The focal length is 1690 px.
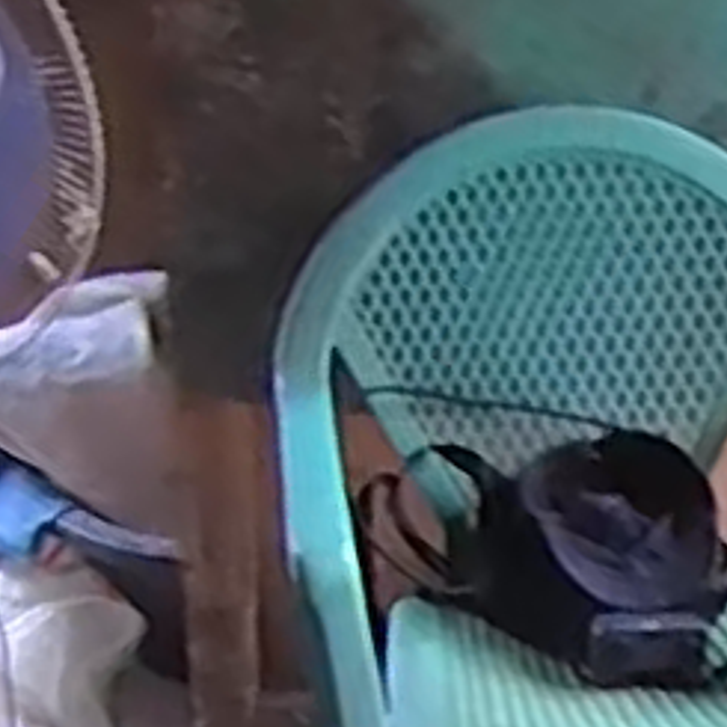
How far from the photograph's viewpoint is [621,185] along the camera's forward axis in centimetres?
160.3

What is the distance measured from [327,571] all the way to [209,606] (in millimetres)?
690

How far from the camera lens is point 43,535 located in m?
2.003

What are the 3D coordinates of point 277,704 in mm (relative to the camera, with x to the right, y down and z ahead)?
(-100, 395, 1930)

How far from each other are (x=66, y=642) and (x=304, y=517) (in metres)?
0.811

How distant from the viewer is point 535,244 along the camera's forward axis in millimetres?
1615

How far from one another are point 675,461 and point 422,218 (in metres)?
0.323

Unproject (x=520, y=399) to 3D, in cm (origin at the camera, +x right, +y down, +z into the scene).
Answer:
(15.2, 3.5, 162.9)

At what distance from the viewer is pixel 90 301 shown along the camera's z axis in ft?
6.738

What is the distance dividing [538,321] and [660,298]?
12.1cm

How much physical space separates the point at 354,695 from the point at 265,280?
0.757m

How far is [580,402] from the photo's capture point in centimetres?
164.1

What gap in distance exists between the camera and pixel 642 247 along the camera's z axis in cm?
162.3

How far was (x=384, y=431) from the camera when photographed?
5.225 feet

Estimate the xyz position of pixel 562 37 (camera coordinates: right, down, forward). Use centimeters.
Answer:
(18.1, -29.4, 156.8)

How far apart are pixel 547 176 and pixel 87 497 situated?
30.58 inches

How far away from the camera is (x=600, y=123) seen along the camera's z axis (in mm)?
1590

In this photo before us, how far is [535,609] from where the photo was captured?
1.482 metres
